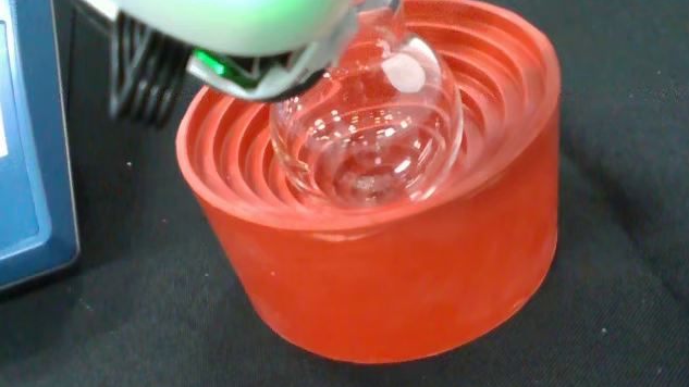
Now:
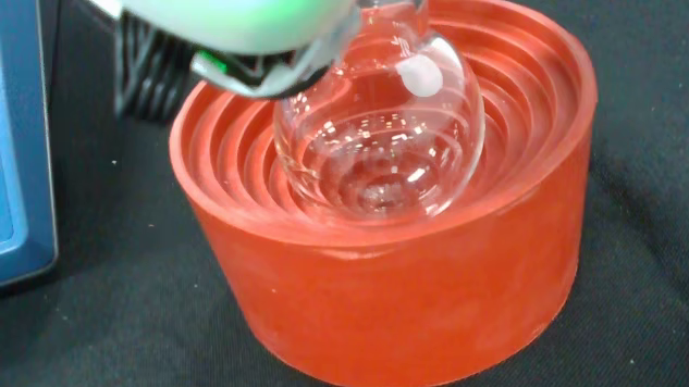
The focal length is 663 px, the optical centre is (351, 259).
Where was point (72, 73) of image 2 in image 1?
[87, 81]
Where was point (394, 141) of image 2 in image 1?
[379, 135]
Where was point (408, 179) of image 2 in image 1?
[396, 170]
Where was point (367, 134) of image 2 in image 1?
[354, 129]
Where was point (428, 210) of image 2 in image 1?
[412, 197]
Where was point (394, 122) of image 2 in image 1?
[382, 117]
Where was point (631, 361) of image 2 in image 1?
[603, 329]
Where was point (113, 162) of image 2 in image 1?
[128, 164]
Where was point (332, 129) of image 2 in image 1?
[322, 126]
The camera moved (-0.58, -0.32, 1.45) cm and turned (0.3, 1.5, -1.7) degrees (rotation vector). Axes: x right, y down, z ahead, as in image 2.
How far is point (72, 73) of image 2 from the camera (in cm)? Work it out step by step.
Same point in image 1: (87, 81)
Lens distortion: small
With the camera's turn undone = (87, 81) rotated by (-0.3, -1.5, 1.7) degrees = (72, 75)
Shift in y = 75 - 73 = 2 px, too small to triangulate
Depth by eye ≈ 29.2 cm
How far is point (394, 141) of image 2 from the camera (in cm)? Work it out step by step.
Same point in image 1: (379, 135)
Lens distortion: small
With the camera's turn undone = (379, 135) rotated by (-0.3, -1.5, 1.7) degrees = (365, 139)
Shift in x = 365 - 394 = -29 px
Pixels from centre = 365 - 351 = 14 px
Depth = (focal length · move right - pixels from centre · move ahead) / shift = (663 · (-0.58) - 14 · 1.45) / (-29) = (-384.54 - 20.3) / (-29) = -404.84 / (-29) = 14.0 cm
